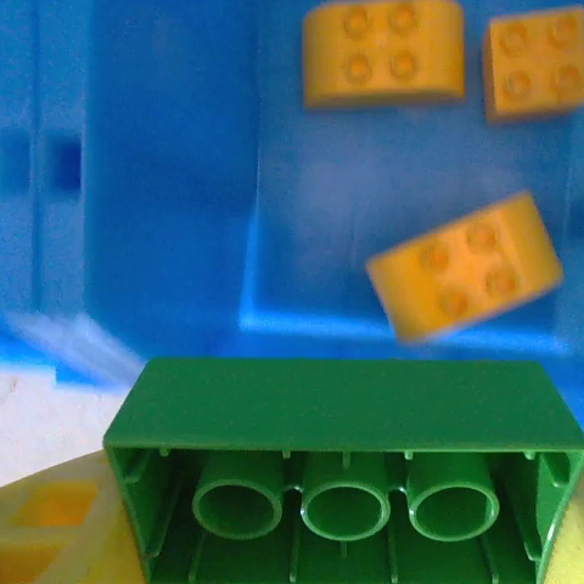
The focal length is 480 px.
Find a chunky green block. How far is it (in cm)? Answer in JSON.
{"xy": [284, 471], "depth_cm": 7.5}
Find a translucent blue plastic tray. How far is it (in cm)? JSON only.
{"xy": [181, 213], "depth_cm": 13.2}
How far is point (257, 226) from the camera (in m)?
0.197
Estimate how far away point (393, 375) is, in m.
0.074
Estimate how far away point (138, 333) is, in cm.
11.4
